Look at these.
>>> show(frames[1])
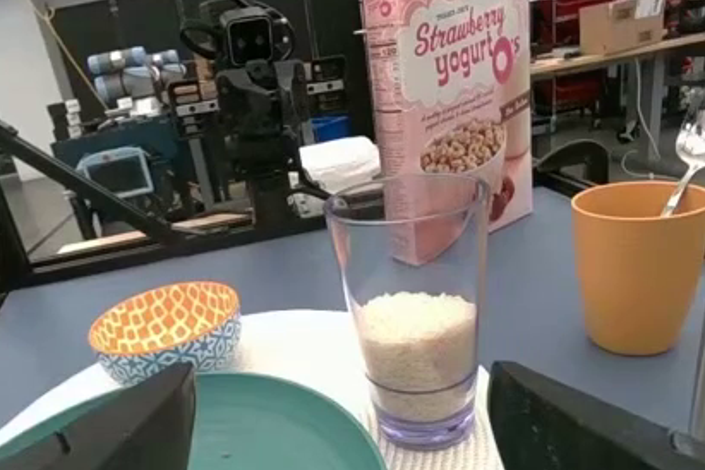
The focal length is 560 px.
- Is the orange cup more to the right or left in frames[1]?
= right
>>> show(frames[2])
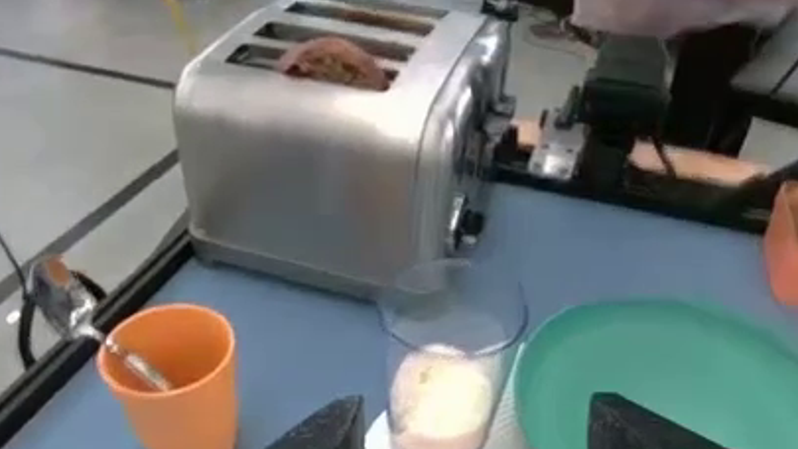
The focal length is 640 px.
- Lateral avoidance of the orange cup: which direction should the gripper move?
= right
